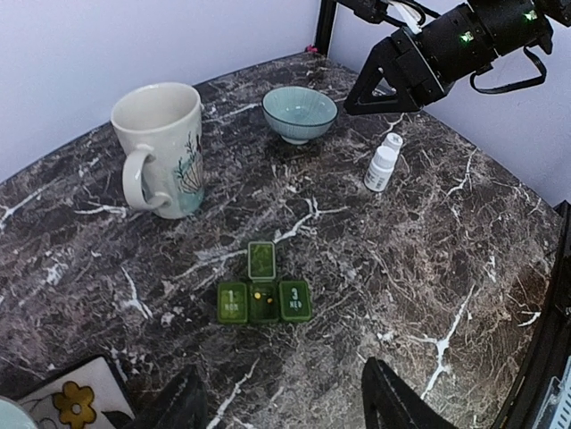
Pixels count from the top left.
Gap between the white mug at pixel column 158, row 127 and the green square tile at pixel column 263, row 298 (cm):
10.8
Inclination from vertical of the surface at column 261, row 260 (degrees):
75
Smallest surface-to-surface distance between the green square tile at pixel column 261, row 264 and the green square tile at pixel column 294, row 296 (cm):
1.1
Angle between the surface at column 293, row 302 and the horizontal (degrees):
2
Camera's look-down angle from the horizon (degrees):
51
